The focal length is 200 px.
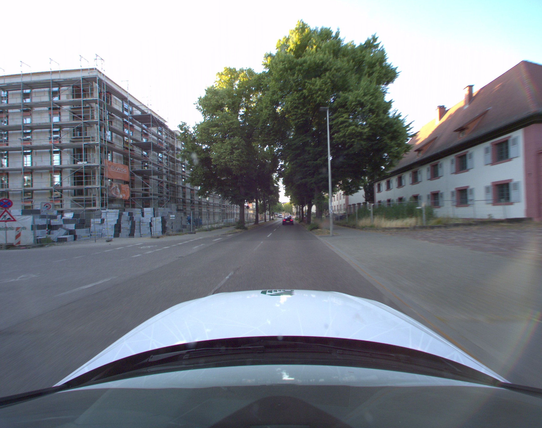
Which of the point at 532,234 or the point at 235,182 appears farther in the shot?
the point at 235,182

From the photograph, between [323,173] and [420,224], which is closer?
[420,224]

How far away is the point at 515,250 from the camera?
6.24m

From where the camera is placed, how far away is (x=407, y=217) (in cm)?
1557

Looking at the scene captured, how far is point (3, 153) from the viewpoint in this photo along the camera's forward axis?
20225mm

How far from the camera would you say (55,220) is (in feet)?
49.3

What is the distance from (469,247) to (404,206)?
13.1 metres

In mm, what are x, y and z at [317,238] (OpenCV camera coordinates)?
(2650, 1582, 12541)

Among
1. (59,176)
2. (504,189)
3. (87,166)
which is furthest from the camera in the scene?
(59,176)

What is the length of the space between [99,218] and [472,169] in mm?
31940

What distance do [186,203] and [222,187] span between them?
1690 cm

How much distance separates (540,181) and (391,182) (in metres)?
17.6

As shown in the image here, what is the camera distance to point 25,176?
20346 mm

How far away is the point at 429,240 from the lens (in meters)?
8.97

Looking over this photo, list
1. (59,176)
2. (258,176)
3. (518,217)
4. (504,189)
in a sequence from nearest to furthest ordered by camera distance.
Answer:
(518,217) → (504,189) → (59,176) → (258,176)

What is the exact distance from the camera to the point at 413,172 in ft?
80.3

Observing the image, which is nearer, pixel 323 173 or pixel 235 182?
pixel 323 173

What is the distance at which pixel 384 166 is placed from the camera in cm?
2015

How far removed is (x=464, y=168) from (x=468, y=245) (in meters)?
14.9

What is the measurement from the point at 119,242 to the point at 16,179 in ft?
60.2

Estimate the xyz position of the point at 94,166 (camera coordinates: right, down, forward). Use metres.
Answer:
(-17.02, -4.28, 19.13)

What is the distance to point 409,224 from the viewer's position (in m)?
13.7

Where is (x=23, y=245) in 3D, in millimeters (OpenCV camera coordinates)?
(-15824, 2059, 12765)
